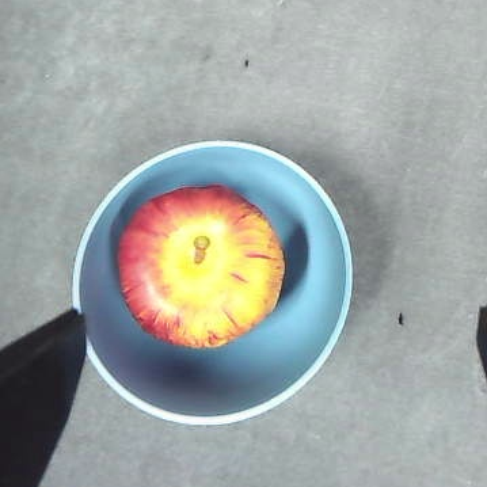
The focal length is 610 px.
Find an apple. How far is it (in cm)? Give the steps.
Pixel: (200, 252)
Edges: (126, 302), (272, 229)
Size in pixels = sqrt((272 - 126)**2 + (302 - 229)**2) = 163 px
Actual size ~ 6.8 cm
Distance = focal length * actual size / size in pixels = 610 * 6.8 / 163 = 25.4 cm
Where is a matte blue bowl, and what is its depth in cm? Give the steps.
Pixel: (227, 384)
Edges: (174, 149), (253, 415)
Size in pixels = sqrt((253 - 174)**2 + (415 - 149)**2) = 277 px
Actual size ~ 12.0 cm
Distance = focal length * actual size / size in pixels = 610 * 12.0 / 277 = 26.4 cm
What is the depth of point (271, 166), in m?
0.287
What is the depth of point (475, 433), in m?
0.285
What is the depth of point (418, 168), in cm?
32.5
